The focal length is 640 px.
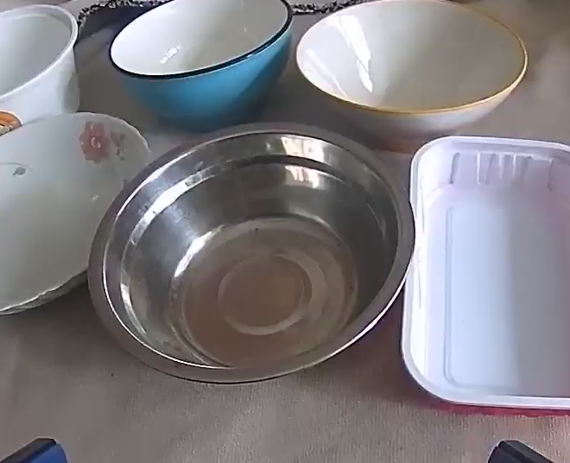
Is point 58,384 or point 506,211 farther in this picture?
point 506,211

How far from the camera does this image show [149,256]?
0.371 meters

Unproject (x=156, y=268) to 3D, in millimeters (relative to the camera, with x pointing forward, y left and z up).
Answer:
(373, 75, -21)

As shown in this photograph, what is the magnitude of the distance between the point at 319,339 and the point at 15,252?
0.749ft

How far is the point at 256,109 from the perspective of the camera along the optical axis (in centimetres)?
48.0

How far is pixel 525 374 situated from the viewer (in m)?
0.316

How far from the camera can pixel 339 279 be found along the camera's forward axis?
0.368 metres

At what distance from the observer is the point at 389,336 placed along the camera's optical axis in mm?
344

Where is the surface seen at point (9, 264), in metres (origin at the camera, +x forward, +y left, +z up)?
(0.418, 0.190, -0.020)

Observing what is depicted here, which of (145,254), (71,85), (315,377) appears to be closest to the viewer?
(315,377)

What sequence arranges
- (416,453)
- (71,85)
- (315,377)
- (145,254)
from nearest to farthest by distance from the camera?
(416,453) < (315,377) < (145,254) < (71,85)

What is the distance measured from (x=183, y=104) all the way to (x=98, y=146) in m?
0.072

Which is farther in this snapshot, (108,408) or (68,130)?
(68,130)

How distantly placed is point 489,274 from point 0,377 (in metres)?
0.300

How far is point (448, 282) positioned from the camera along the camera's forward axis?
1.181 ft

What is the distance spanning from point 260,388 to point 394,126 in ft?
0.564

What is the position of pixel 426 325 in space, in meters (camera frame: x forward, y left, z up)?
(0.336, -0.076, -0.049)

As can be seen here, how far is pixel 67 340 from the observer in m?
0.373

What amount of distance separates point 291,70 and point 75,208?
20.9 cm

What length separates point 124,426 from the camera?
13.02 inches

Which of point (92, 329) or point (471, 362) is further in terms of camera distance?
point (92, 329)

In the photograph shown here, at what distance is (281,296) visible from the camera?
37.1 cm

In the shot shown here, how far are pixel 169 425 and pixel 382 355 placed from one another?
0.393ft
